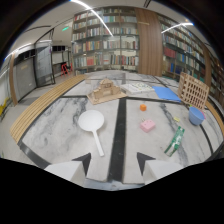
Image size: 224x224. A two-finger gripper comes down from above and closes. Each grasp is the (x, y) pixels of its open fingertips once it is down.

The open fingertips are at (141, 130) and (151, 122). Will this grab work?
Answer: Yes

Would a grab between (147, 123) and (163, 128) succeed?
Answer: No

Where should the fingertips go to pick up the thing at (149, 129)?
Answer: [[139, 123], [156, 128]]

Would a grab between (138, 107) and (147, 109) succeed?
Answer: Yes

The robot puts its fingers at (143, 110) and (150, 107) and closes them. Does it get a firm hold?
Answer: No

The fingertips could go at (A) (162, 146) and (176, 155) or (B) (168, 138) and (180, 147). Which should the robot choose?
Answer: B

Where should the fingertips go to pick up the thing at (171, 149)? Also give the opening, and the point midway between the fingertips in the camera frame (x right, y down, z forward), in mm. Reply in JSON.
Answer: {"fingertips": [[170, 137], [180, 143]], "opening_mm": 60, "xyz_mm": [255, 113, 268]}

